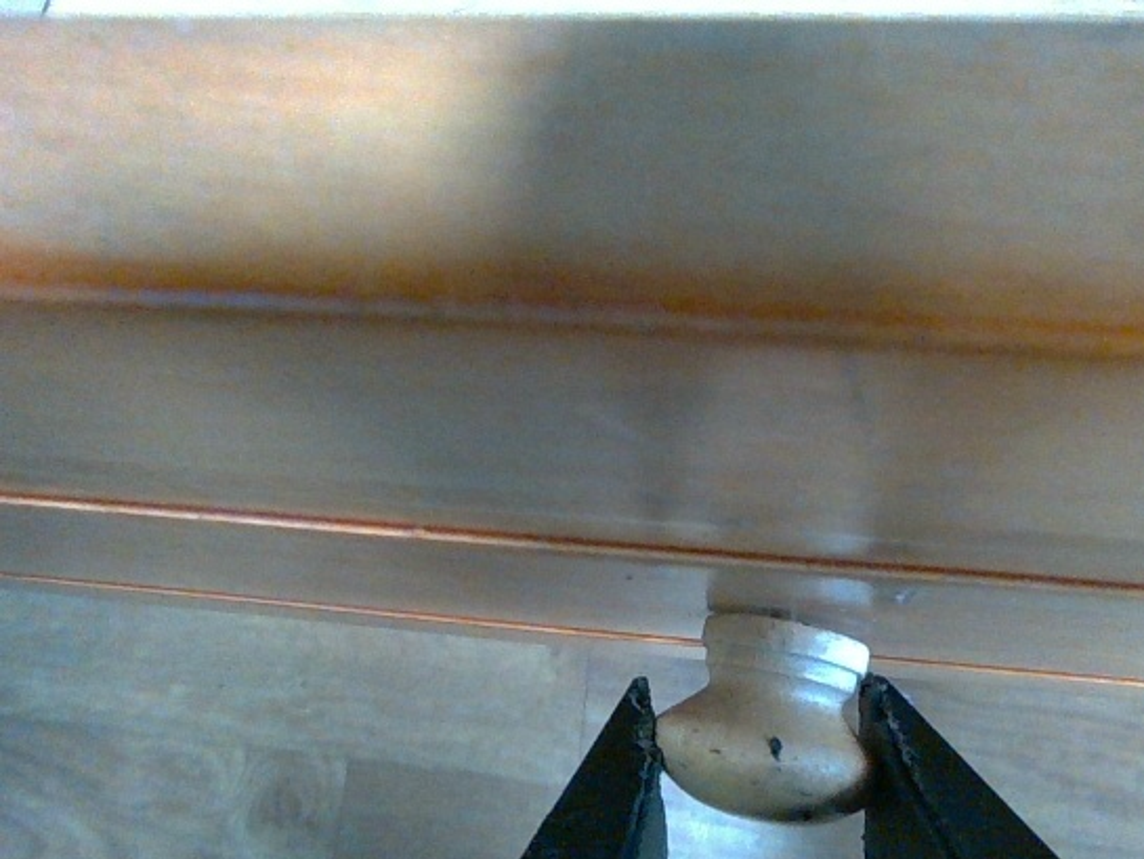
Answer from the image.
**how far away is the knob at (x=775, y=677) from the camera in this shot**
9 centimetres.

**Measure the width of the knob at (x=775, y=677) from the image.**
2 centimetres.

